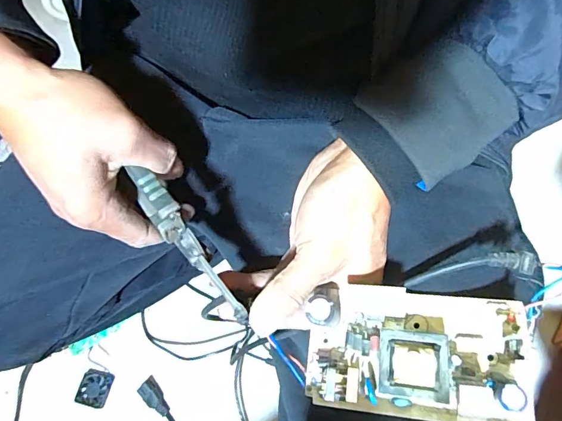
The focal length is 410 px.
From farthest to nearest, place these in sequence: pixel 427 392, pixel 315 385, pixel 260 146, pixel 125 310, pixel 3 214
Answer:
pixel 125 310 → pixel 3 214 → pixel 260 146 → pixel 315 385 → pixel 427 392

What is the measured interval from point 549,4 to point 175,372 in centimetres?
70.0

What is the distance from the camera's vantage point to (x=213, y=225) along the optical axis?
35.3cm

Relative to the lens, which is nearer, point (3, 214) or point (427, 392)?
point (427, 392)

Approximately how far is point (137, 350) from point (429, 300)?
1.959 ft

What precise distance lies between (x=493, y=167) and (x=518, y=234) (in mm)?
55

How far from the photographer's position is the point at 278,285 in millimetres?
262

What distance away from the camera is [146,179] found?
269 millimetres

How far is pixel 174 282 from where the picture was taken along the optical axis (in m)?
0.526

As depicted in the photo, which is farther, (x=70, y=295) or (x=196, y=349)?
(x=196, y=349)

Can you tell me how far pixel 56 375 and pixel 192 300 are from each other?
0.818ft

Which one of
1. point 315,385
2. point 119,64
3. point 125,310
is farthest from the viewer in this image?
point 125,310

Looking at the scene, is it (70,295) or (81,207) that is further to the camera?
(70,295)

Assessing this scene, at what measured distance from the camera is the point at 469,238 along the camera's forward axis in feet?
0.913

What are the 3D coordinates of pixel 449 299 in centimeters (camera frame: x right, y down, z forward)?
(10.5, 5.5, 25.2)

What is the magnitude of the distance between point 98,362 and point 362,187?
645 millimetres

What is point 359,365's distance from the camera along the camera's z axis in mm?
248

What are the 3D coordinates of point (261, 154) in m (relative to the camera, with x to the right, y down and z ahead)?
(-0.015, -0.045, 0.328)

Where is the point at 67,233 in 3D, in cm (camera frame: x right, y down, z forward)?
(-19.8, 2.1, 38.9)

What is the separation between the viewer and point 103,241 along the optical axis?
0.401 meters

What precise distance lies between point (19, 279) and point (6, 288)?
0.012 metres

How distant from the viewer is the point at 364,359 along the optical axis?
24.7 centimetres

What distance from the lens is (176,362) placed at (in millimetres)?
704
